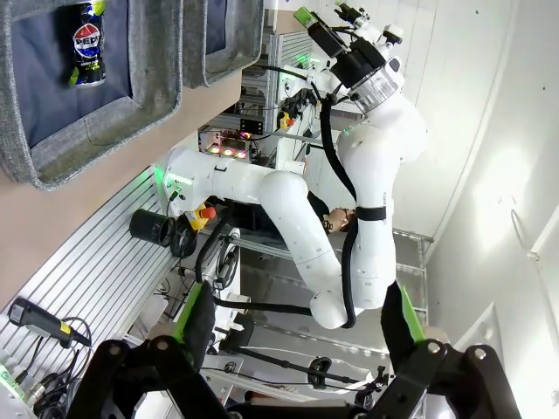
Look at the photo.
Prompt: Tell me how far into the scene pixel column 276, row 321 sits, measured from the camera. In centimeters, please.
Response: 305.3 cm.

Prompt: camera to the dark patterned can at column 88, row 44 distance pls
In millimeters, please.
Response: The depth is 279 mm.

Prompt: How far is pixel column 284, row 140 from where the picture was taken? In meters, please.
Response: Close to 2.035 m.

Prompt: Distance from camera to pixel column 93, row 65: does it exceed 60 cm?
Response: no

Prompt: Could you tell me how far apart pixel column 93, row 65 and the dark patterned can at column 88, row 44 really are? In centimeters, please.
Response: I'd say 2.8 cm.

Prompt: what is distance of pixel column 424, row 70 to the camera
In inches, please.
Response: Its depth is about 106.3 in.

